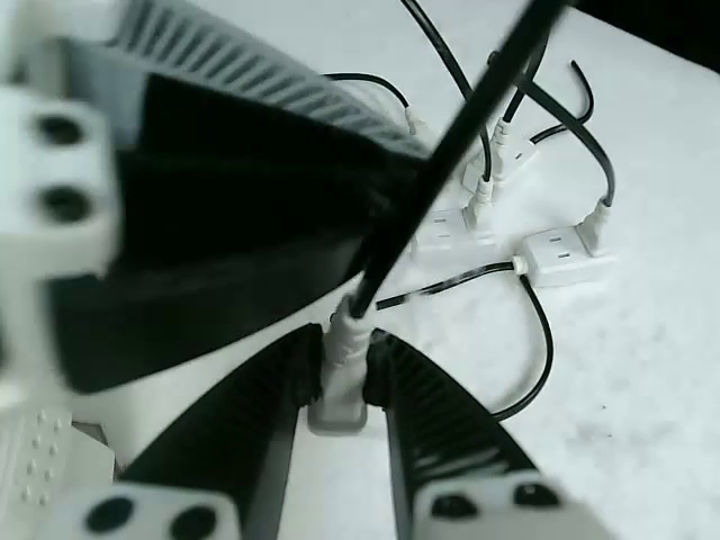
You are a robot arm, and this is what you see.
| lens-to-point at (566, 101) distance (inches) | 15.8 |
| lens-to-point at (332, 125) distance (inches) | 3.6 |
| lens-to-plug at (339, 394) distance (inches) | 5.1 |
| lens-to-sockets at (557, 257) distance (inches) | 11.8 |
| lens-to-point at (324, 379) distance (inches) | 5.1 |
| lens-to-point at (642, 57) distance (inches) | 17.0 |
| the point at (597, 370) z-depth (inches) | 10.8 |
| true distance the point at (511, 397) to the plug at (339, 394) (inches) | 6.5 |
